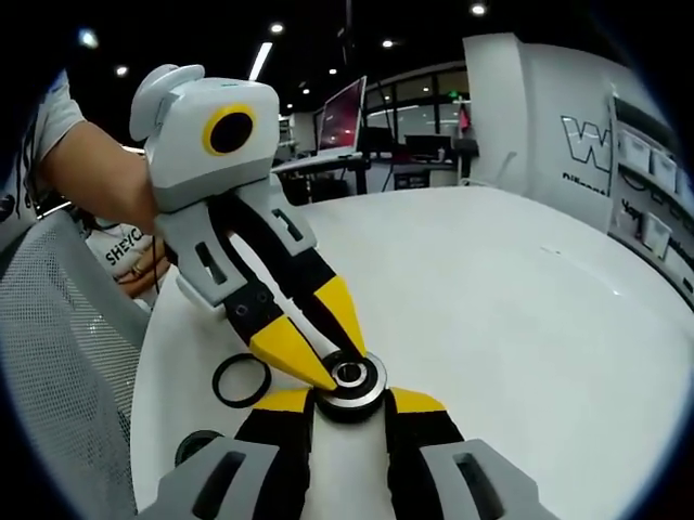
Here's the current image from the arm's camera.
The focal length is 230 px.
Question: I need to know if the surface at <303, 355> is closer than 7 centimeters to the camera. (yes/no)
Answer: no

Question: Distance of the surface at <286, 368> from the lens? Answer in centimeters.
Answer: That's 10.0 centimeters.

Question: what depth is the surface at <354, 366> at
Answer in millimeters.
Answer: 123 millimeters, roughly.

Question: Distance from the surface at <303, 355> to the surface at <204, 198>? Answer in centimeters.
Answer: About 9.5 centimeters apart.

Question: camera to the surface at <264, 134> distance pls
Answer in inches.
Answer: The camera is 3.5 inches from the surface at <264, 134>.

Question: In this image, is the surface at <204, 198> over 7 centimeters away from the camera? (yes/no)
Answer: yes

